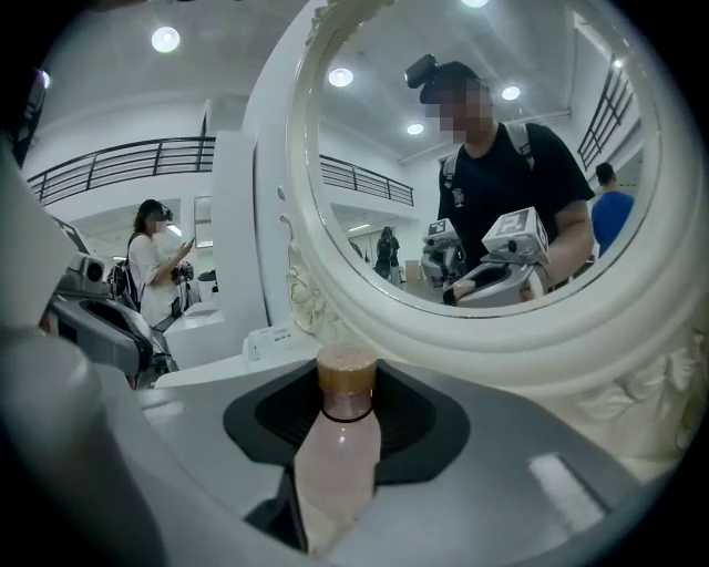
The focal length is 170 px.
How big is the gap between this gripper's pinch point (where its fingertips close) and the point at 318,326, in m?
0.19

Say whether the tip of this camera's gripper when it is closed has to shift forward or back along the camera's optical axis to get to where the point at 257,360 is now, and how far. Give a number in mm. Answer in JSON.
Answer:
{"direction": "forward", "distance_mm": 145}

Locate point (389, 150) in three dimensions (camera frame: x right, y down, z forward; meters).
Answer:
(1.017, -3.707, 3.991)

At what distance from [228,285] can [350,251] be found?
0.89m

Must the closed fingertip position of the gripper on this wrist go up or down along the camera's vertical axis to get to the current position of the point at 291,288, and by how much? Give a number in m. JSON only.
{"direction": "up", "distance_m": 0.038}

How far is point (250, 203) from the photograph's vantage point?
0.84m

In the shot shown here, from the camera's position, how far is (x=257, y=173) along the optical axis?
30.25 inches

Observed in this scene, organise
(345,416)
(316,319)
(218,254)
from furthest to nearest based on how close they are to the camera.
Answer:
1. (218,254)
2. (316,319)
3. (345,416)

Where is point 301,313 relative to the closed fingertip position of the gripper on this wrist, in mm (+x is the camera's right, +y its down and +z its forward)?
(-98, 14, 222)

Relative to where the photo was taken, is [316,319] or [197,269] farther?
[197,269]

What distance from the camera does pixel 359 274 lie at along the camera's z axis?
0.704 ft

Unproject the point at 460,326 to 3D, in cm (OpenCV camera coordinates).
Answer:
(8.3, 3.5, 11.5)

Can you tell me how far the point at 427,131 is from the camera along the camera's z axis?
334.2 cm

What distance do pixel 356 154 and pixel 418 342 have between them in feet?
15.17

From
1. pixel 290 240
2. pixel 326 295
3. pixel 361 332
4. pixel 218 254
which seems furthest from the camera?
pixel 218 254

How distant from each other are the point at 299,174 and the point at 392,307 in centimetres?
28.4

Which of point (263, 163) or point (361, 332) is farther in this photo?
point (263, 163)

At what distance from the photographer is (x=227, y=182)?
0.74 metres

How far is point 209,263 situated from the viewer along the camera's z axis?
225.5cm

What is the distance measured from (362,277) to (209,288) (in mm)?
2291

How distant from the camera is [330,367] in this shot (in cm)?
7.8

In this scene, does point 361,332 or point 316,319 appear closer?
point 361,332

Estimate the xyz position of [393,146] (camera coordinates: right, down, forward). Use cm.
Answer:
(112.6, -374.6, 388.2)

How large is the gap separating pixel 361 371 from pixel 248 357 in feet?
0.93

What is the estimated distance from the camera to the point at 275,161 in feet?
1.67

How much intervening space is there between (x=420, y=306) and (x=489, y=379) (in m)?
0.09

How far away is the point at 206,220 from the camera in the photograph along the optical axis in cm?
218.1
